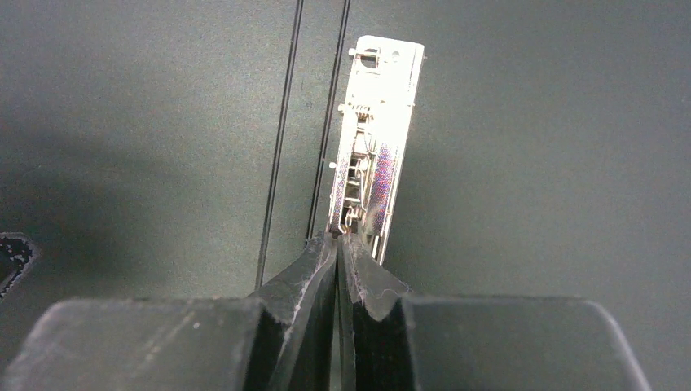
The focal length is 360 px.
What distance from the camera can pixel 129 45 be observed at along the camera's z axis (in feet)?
0.49

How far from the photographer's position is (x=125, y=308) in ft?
0.11

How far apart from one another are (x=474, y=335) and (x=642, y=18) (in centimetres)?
18.7

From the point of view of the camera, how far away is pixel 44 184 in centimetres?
15.9

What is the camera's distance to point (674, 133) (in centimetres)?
15.5

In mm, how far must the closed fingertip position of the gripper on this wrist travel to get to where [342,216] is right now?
11

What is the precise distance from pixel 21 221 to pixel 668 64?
297 mm

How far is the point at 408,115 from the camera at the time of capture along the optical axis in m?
0.15

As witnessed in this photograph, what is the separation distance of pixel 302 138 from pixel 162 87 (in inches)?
2.55

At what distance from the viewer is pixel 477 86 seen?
15.2 cm

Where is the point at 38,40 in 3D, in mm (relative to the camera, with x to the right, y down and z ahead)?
(-131, -67, 151)

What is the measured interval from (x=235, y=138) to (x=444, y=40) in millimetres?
100

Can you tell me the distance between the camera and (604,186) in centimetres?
15.8

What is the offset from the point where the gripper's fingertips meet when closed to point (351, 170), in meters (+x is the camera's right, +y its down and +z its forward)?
(0.007, -0.029, 0.005)

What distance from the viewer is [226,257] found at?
0.534 feet

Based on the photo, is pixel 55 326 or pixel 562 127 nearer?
pixel 55 326

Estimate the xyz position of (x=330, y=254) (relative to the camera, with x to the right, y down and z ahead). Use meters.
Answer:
(-0.004, 0.020, 0.121)

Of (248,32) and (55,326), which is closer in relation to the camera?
(55,326)

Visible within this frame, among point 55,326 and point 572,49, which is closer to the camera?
point 55,326

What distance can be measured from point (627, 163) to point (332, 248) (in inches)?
5.46

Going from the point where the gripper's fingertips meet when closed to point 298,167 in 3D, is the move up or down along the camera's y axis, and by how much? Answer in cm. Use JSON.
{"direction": "up", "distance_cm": 3.0}

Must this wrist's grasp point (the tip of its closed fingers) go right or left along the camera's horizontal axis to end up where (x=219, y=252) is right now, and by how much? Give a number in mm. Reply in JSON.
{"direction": "left", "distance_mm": 54}

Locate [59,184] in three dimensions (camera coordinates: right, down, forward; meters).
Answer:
(-0.129, -0.005, 0.159)

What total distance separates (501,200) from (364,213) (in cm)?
6.3

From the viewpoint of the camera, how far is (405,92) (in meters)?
0.15
